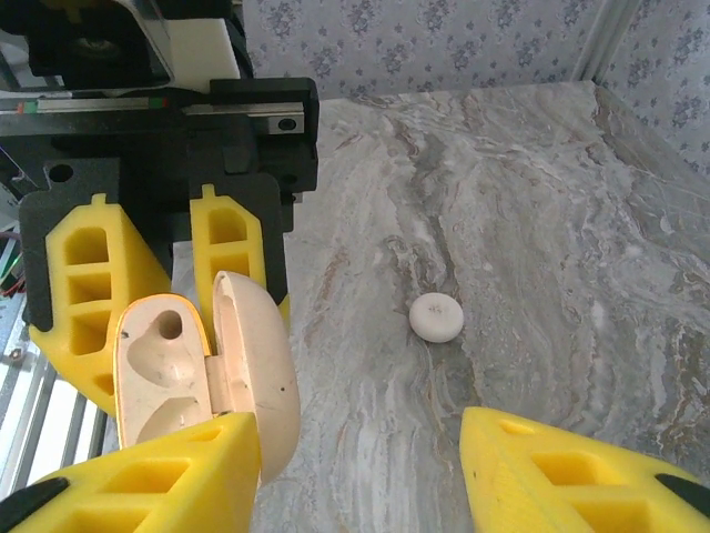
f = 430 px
Measured from the camera, the farther of the spot at (x=629, y=37) and the spot at (x=93, y=292) is the spot at (x=629, y=37).
Comparing the spot at (x=590, y=159) and the spot at (x=95, y=212), the more distant object is the spot at (x=590, y=159).
The z-distance from the camera to the spot at (x=518, y=312) is 420 mm.
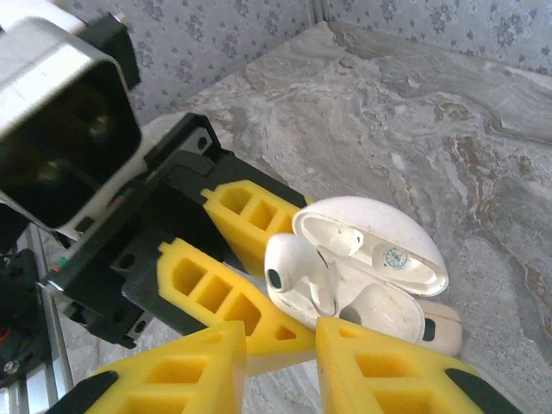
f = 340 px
Measured from the camera, the farther of the spot at (x=373, y=59) and the spot at (x=170, y=286) is the spot at (x=373, y=59).
Comparing the spot at (x=429, y=293) and the spot at (x=45, y=354), the more distant object is the spot at (x=45, y=354).
The z-distance from the camera to the spot at (x=4, y=147) is 74 mm.
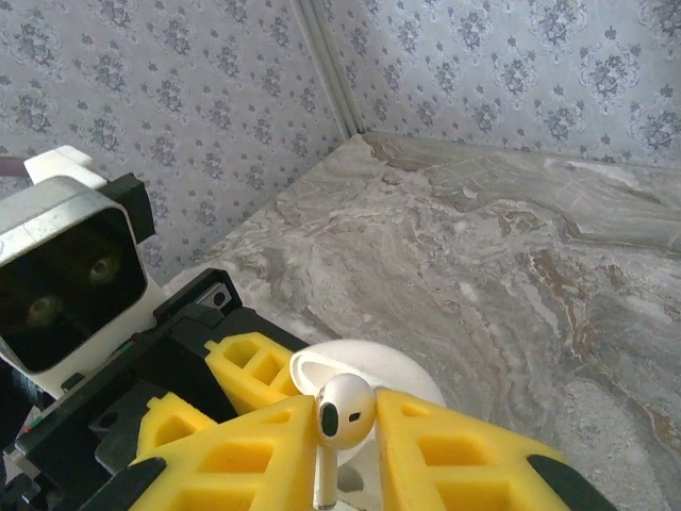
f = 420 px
Measured from the camera, the farther of the spot at (x=659, y=335) and the spot at (x=202, y=394) is the spot at (x=659, y=335).
Comparing the spot at (x=189, y=270) and the spot at (x=450, y=312), the more distant object is the spot at (x=189, y=270).
The z-distance from the camera to the spot at (x=339, y=186) is 709 mm.
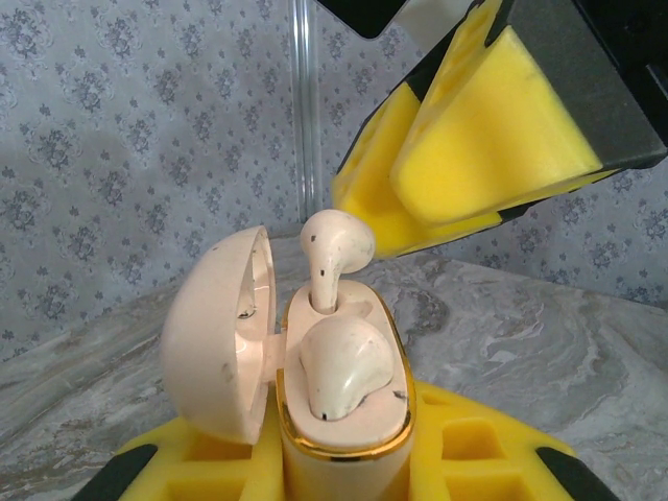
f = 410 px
Measured from the camera, the farther of the spot at (x=442, y=266) and the spot at (x=17, y=258) is the spot at (x=442, y=266).
Comparing the spot at (x=616, y=154) and the spot at (x=426, y=464), the more distant object is the spot at (x=616, y=154).
The z-distance from the camera to the spot at (x=85, y=454) is 367 mm.
